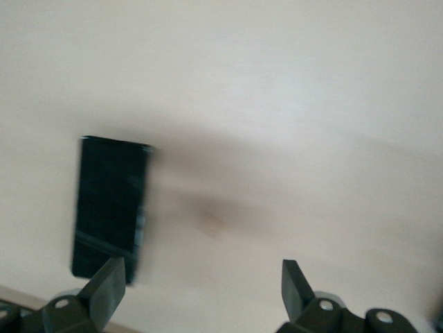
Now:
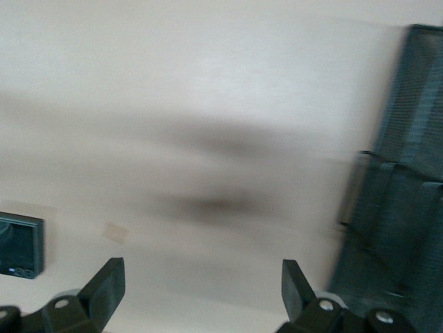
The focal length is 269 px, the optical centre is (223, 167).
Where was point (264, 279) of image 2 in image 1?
[372, 300]
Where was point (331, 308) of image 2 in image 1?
on the gripper
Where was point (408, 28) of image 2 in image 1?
out of view
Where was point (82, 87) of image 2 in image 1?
[218, 44]
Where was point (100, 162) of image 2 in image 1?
[217, 138]
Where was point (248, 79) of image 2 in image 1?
[413, 73]
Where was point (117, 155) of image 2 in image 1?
[240, 134]
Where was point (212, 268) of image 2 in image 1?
[317, 281]
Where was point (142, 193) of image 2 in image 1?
[259, 183]
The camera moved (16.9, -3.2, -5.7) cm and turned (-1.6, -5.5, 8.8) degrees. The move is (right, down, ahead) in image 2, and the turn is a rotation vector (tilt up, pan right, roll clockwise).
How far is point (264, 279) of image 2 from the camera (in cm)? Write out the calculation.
In image 1: (372, 300)
Lens distortion: small
Corrected for the turn = (372, 300) rotated by (1.6, 5.5, -8.8) degrees = (425, 271)
Disparity in x = 425 - 264 = 161 px
Pixels from centre = 425 - 223 = 202 px
Depth = (focal length × move right - pixels from centre × move ahead) / disparity = (269 × 16.9 - 202 × (-5.7)) / 161 = (4546.1 - (-1151.4)) / 161 = 5697.5 / 161 = 35.4 cm
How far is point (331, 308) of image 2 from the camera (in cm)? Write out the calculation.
In image 1: it moves with the camera, so can't triangulate
Depth ≈ 10.1 cm
